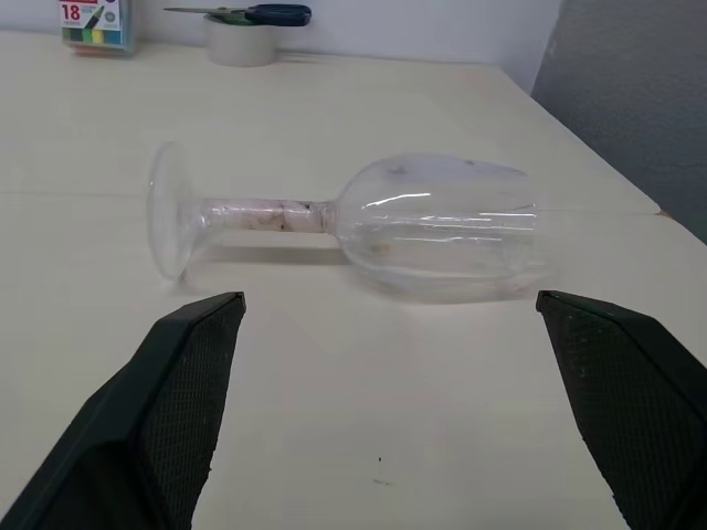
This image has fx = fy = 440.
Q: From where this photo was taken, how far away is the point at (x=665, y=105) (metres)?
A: about 0.476 m
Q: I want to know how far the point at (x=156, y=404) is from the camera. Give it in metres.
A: about 0.061 m
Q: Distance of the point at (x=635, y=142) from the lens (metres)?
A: about 0.516 m
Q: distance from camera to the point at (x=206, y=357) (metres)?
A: about 0.078 m
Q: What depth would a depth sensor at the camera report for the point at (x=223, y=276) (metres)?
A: about 0.231 m
